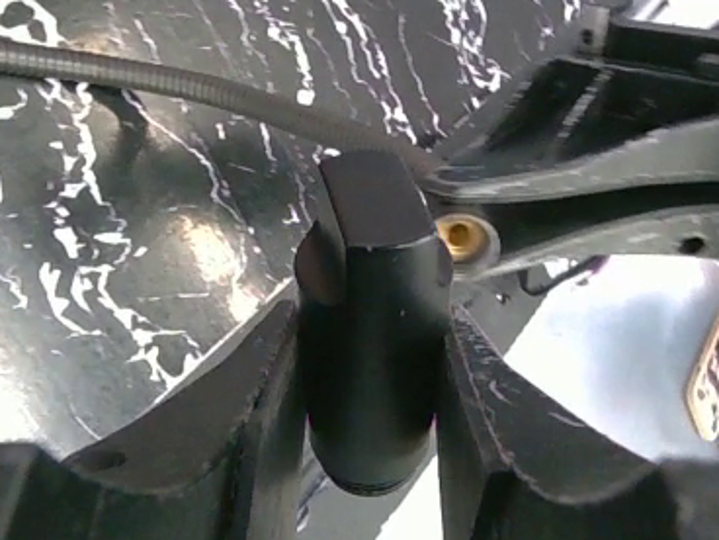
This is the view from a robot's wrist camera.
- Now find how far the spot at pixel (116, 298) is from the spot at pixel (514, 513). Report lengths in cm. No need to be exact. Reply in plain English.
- About 32 centimeters, straight-line.
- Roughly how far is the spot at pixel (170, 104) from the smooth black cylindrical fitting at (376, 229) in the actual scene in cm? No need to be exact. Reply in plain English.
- 29 centimeters
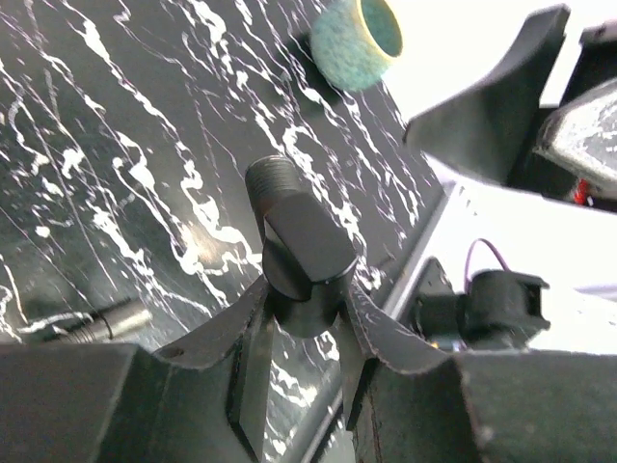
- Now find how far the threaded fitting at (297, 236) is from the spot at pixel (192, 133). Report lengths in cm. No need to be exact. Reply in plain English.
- About 26 centimeters, straight-line.
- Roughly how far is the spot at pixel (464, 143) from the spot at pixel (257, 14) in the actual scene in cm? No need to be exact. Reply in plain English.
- 33 centimeters
